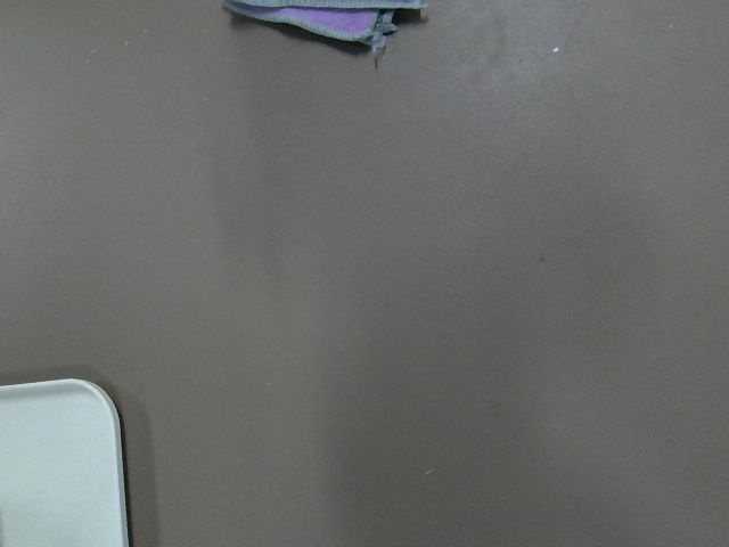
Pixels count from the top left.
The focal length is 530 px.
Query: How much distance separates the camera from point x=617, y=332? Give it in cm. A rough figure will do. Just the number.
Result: 29
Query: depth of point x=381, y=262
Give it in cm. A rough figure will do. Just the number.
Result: 32
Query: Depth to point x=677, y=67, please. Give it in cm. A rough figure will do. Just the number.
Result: 29
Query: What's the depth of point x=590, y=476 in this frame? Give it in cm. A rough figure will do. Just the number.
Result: 29
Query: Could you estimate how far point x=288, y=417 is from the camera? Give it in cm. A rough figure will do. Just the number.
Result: 33
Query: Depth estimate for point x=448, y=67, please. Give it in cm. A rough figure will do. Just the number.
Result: 32
